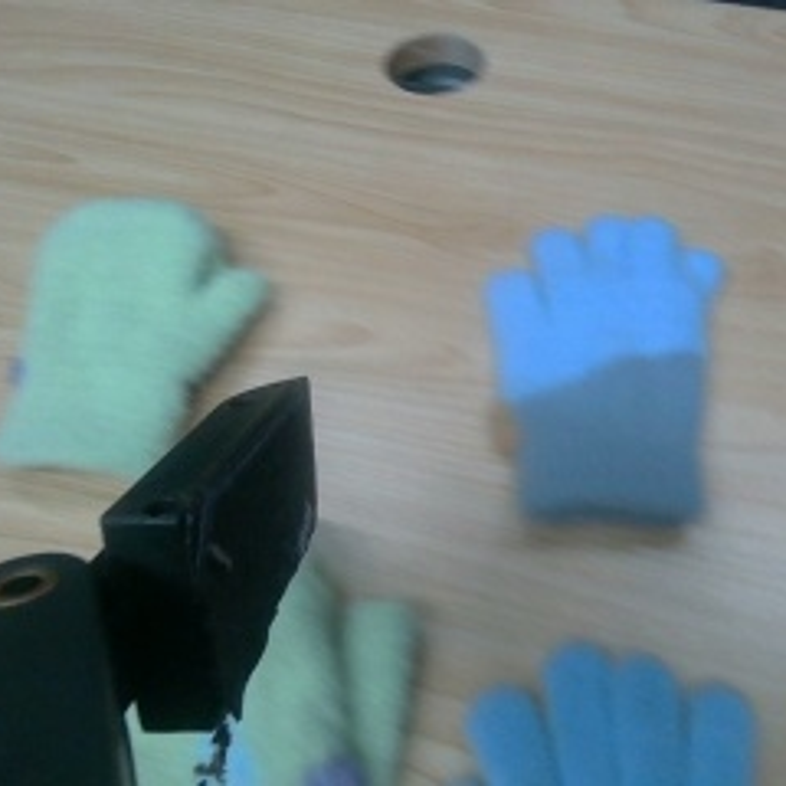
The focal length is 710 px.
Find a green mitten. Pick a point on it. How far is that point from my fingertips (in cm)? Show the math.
Where the fingertips would meet: at (546, 433), depth ≈ 11.2 cm
Green mitten: at (142, 309), depth ≈ 24.9 cm
Ahead = object depth - fingertip depth = 24.9 - 11.2 = 13.7 cm
Right of the fingertips ≈ -13.1 cm
Down from the fingertips ≈ -3.6 cm
Distance = √(ahead² + right² + down²) = √(13.7² + (-13.1)² + (-3.6)²) = 19.3 cm
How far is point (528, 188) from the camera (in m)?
0.305
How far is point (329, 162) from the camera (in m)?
0.316
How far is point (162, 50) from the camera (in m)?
0.363
